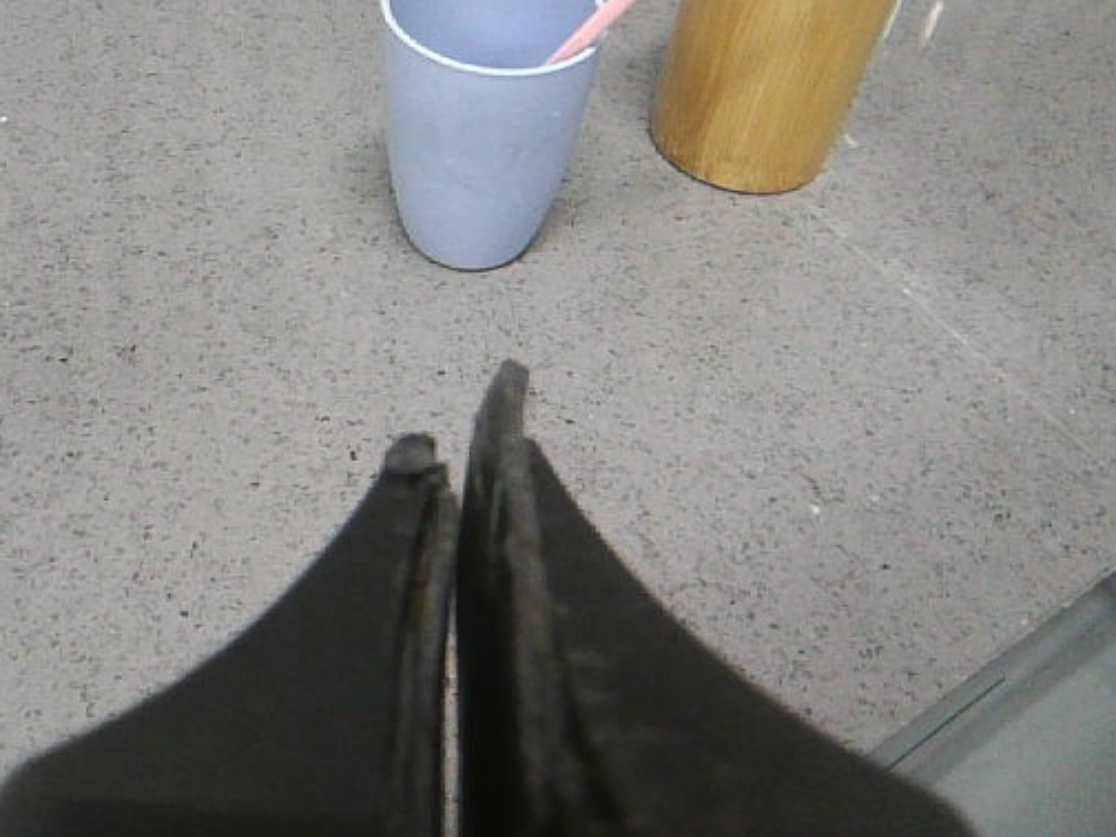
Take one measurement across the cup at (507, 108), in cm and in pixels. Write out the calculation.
Real span ≈ 6.8 cm
Edge pixels: (388, 108), (583, 108)
Span in the image = 583 − 388 = 195 px
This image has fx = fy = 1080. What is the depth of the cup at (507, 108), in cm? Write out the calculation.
Distance from the camera = focal length × real span ÷ span in the image = 1080 × 6.8 ÷ 195 = 37.7 cm
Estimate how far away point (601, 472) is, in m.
0.37
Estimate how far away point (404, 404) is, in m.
0.38
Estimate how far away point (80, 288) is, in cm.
40.6
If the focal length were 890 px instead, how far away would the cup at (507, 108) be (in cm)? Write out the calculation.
Distance from the camera = focal length × real span ÷ span in the image = 890 × 6.8 ÷ 195 = 31.0 cm
